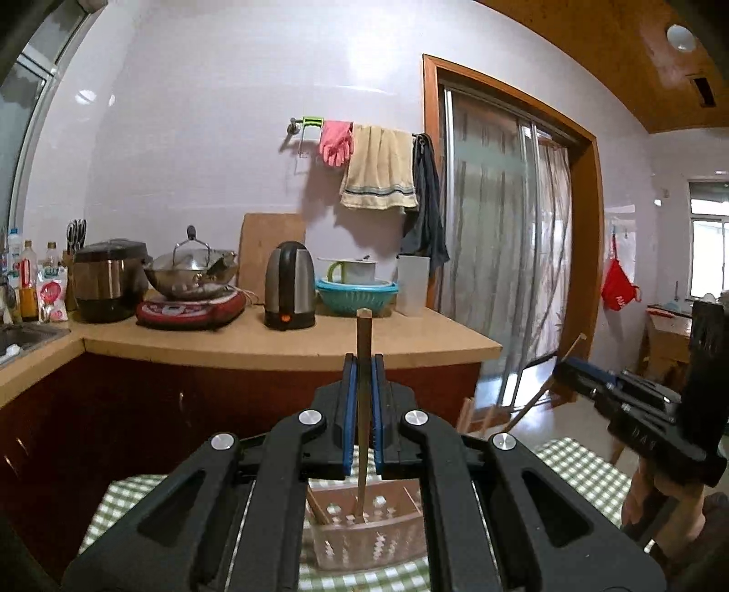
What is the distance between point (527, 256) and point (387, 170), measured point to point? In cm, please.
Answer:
106.8 centimetres
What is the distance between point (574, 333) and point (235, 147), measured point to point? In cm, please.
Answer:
246.2 centimetres
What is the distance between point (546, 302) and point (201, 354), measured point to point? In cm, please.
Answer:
206.7 centimetres
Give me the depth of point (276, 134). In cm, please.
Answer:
100.8 centimetres
